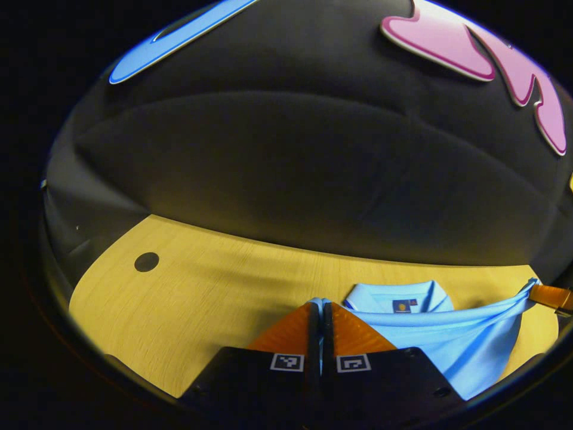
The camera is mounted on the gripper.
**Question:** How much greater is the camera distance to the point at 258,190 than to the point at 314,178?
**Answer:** 1.2 inches.

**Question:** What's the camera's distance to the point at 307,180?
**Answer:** 7.4 inches.

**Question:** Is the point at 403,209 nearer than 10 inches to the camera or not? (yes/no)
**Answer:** Yes.

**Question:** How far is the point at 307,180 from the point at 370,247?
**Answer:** 6.0 inches.

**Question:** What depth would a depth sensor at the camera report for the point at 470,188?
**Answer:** 5.4 inches.

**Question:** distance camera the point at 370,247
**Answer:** 10.0 inches.

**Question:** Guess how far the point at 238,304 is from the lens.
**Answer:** 8.9 inches.

